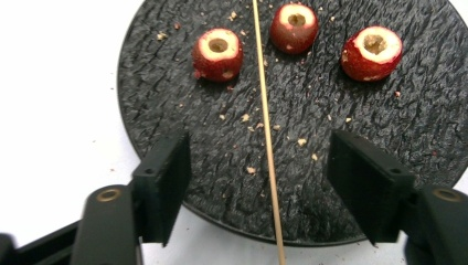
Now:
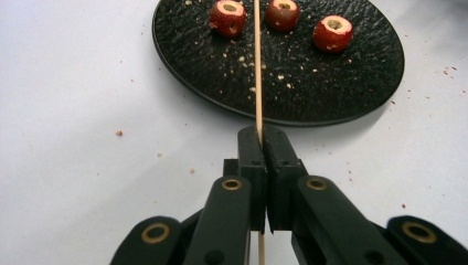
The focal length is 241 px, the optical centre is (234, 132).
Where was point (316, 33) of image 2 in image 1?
[347, 60]
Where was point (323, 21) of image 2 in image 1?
[358, 40]
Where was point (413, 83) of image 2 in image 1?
out of view
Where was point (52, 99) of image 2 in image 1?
[19, 215]
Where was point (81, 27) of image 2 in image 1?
[35, 91]
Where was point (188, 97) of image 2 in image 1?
hidden
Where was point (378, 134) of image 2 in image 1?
hidden
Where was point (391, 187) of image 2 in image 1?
out of view
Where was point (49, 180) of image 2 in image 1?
out of view
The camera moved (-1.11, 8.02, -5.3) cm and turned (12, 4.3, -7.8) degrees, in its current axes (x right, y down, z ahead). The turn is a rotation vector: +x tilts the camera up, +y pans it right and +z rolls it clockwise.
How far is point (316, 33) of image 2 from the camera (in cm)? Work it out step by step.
Match in image 1: (347, 60)
Lens distortion: small
Corrected for the turn = (347, 60) rotated by (-12, -4.3, 7.8) degrees = (327, 127)
Shift in y = 127 − 33 = 94 px
Pixels from centre = 127 − 132 = -5 px
Depth = (focal length × move down − pixels from centre × move ahead) / shift = (241 × 8.02 − (-5) × (-5.3)) / 94 = (1932.82 − 26.5) / 94 = 1906.32 / 94 = 20.3 cm
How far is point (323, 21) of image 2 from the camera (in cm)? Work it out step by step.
Match in image 1: (358, 40)
Lens distortion: small
Corrected for the turn = (358, 40) rotated by (-12, -4.3, 7.8) degrees = (338, 111)
Shift in y = 111 − 21 = 90 px
Pixels from centre = 111 − 132 = -21 px
Depth = (focal length × move down − pixels from centre × move ahead) / shift = (241 × 8.02 − (-21) × (-5.3)) / 90 = (1932.82 − 111.3) / 90 = 1821.52 / 90 = 20.2 cm
